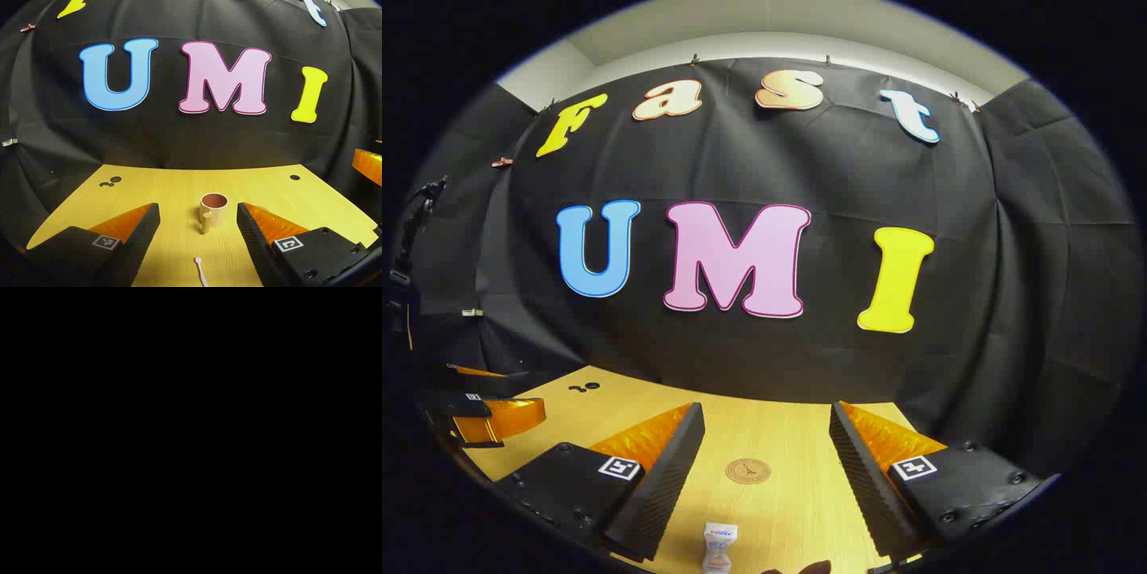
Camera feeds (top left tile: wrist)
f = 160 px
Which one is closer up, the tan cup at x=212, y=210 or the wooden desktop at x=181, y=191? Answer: the tan cup
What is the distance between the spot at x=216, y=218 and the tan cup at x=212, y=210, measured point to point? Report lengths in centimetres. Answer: about 3.9cm
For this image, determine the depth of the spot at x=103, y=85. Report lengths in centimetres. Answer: about 51.8cm
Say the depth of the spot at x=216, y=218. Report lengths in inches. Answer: about 15.3in
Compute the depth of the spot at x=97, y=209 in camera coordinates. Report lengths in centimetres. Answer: about 44.5cm
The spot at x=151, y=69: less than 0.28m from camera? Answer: no
